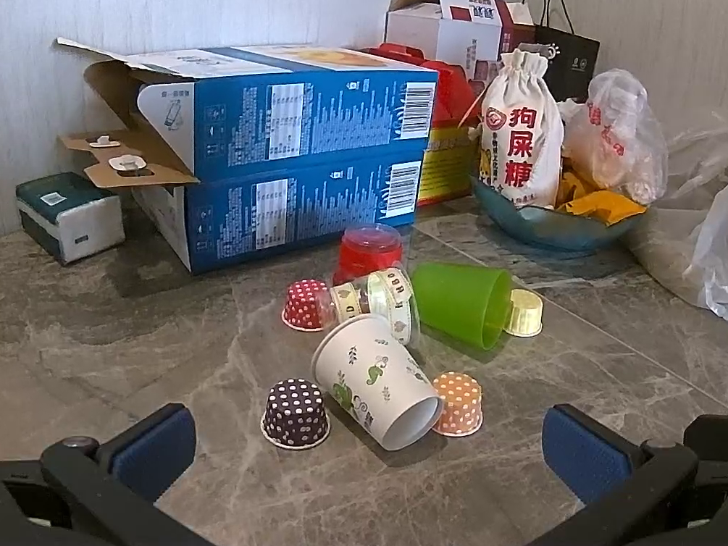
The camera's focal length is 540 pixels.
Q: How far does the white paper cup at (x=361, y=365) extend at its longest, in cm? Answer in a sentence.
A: At full length, the white paper cup at (x=361, y=365) measures close to 9.8 cm.
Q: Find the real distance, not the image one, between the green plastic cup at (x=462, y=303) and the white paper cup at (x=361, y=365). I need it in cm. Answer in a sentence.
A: The vector from the green plastic cup at (x=462, y=303) to the white paper cup at (x=361, y=365) has a length of 13.3 cm.
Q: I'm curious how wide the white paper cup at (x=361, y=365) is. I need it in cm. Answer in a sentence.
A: A gripper closing on the white paper cup at (x=361, y=365) needs an opening of about 5.8 cm.
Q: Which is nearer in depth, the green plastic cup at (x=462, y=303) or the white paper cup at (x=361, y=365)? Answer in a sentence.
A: When the green plastic cup at (x=462, y=303) and the white paper cup at (x=361, y=365) are compared by distance to the camera, the closer is the white paper cup.
